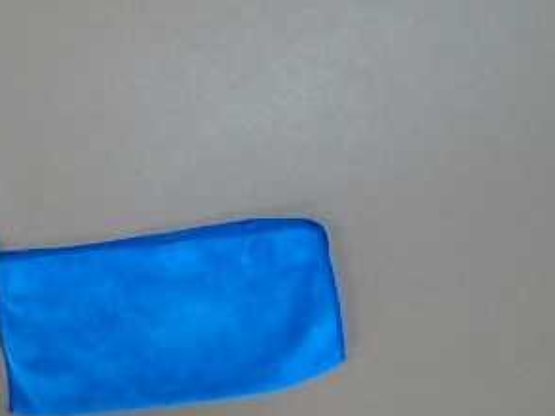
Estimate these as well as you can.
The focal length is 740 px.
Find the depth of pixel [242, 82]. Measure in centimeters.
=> It's 62.7 centimeters away.
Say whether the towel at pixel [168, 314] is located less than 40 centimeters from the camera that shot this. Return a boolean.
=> false
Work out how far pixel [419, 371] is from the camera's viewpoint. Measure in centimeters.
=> Pixel [419, 371] sits about 65.0 centimeters away.
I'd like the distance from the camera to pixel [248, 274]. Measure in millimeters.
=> Depth: 630 millimeters.
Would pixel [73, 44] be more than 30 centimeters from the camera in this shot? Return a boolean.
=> true
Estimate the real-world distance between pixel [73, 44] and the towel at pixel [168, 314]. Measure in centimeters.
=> 24.2 centimeters
